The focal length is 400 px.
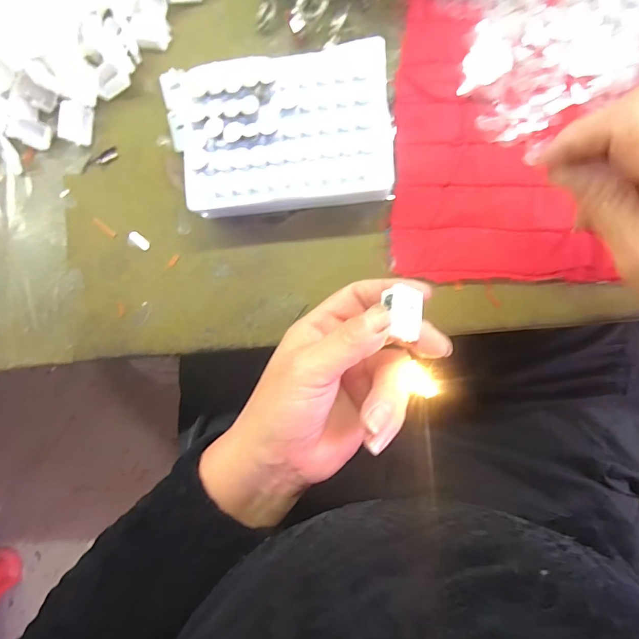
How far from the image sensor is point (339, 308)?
0.237 metres

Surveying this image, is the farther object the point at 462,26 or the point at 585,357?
the point at 585,357

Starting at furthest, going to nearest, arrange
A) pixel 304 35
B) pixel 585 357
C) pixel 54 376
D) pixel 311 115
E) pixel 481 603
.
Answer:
1. pixel 54 376
2. pixel 585 357
3. pixel 304 35
4. pixel 311 115
5. pixel 481 603

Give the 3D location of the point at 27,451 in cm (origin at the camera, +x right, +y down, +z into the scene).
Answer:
(-84.1, 37.8, 111.6)

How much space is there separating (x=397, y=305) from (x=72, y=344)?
24.4 centimetres

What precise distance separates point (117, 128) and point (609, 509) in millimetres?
506

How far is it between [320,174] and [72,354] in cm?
22.5

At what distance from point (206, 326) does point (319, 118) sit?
0.519ft

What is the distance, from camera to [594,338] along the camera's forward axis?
0.367 metres

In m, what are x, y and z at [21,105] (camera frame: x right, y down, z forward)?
(-0.229, -0.165, 0.295)

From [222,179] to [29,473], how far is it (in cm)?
128.2

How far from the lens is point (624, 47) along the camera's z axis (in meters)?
0.254

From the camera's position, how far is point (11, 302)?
0.300 m

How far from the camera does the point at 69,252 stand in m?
0.300

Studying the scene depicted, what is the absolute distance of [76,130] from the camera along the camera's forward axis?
0.293 metres

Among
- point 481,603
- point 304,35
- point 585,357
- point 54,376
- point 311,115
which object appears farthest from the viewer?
point 54,376

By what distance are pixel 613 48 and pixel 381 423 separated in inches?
10.79

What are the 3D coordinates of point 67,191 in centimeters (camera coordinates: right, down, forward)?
(-19.7, -10.0, 30.1)

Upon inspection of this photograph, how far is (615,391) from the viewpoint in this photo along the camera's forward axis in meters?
0.362

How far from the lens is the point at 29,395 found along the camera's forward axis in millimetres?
1073

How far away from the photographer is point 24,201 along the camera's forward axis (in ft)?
1.007

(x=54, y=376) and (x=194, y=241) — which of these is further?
(x=54, y=376)

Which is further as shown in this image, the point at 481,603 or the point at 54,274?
the point at 54,274
